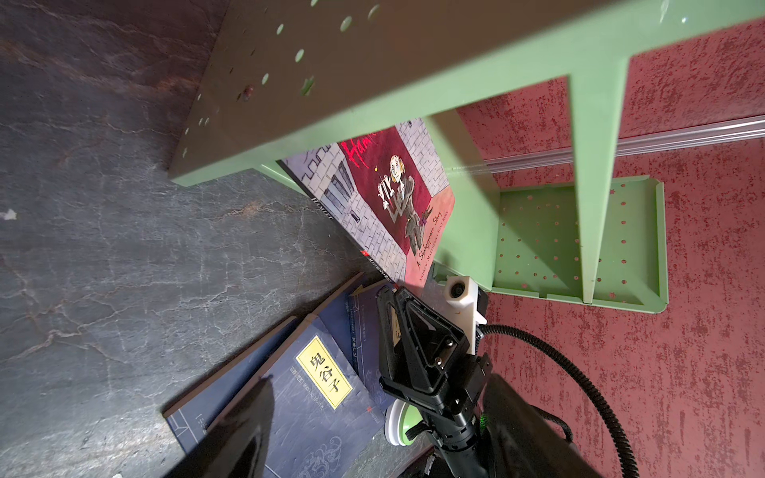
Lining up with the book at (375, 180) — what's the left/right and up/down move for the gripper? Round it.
0 cm left; 3 cm up
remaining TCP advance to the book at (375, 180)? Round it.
15 cm
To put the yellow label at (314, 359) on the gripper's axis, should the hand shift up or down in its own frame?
down
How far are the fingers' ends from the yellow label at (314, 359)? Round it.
23 cm
